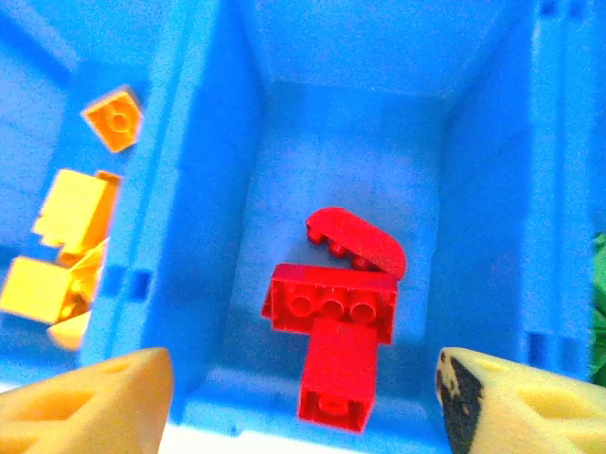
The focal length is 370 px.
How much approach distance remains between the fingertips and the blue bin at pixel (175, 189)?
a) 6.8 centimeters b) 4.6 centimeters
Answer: a)
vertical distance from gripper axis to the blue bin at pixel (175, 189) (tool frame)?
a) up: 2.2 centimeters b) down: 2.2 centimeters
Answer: a)
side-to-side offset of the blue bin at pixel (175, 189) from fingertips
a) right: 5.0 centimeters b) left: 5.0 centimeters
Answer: b)
